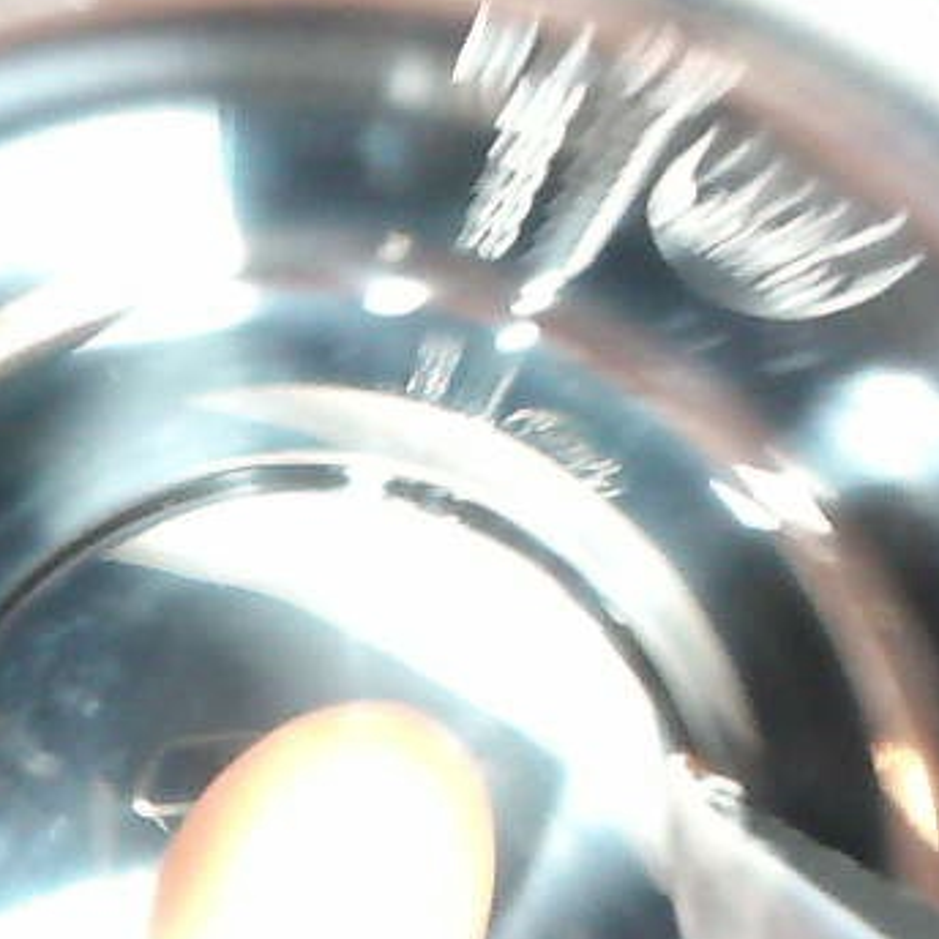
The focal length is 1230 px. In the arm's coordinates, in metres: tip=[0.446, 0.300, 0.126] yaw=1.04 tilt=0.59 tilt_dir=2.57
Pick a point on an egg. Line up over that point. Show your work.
Egg: at (328, 874)
Where the gripper would land: (306, 808)
Gap right in the image ≈ 0.003 m
Gap up in the image ≈ -0.009 m
Image right, in the arm's axes = (cos(yaw), sin(yaw)) = (cos(1.04), sin(1.04)) = (0.506, 0.862)
Image up, in the arm's axes = (-sin(yaw), cos(yaw)) = (-0.862, 0.506)
Move = gap right × image right + gap up × image up = 0.003 × (0.506, 0.862) + (-0.009) × (-0.862, 0.506) = (0.009, -0.002) m
Goal = tip + move = (0.446, 0.300) + (0.009, -0.002) = (0.455, 0.298) m
Distance to move = √(0.009² + (-0.002)²) = 0.009 m
Lined up already (within 0.02 m)? 0.009 < 0.02, so yes
